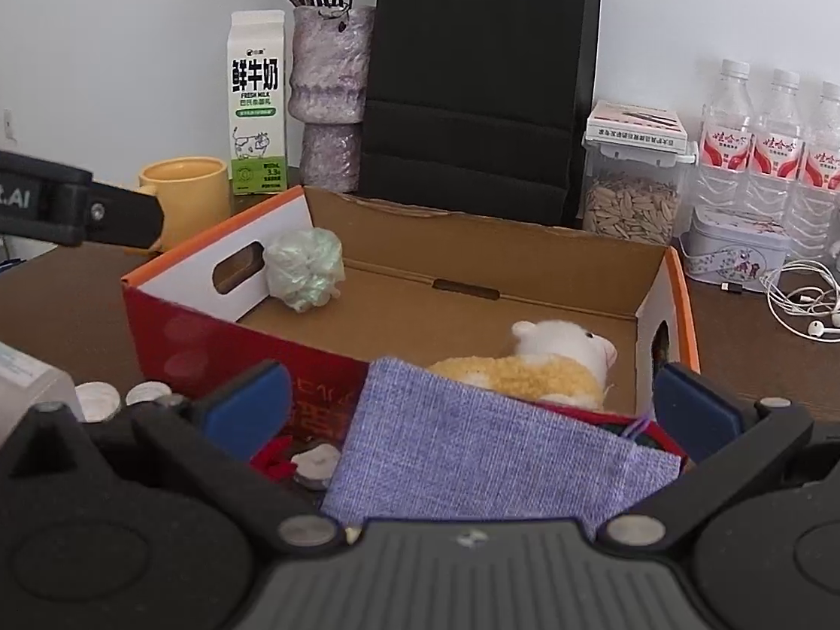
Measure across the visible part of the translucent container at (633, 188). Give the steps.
Real size ≈ 10.4 cm
Edge pixels: (584, 188), (680, 198)
Apparent size = sqrt((680 - 584)^2 + (198 - 188)^2) = 97 px
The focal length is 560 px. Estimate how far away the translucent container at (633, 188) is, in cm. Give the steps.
Depth = focal length * real size / apparent size = 560 * 10.4 / 97 = 60.0 cm
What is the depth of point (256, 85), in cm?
64.0
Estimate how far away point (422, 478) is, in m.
0.228
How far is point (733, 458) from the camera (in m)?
0.069
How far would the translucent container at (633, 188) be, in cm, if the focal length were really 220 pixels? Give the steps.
Depth = focal length * real size / apparent size = 220 * 10.4 / 97 = 23.6 cm
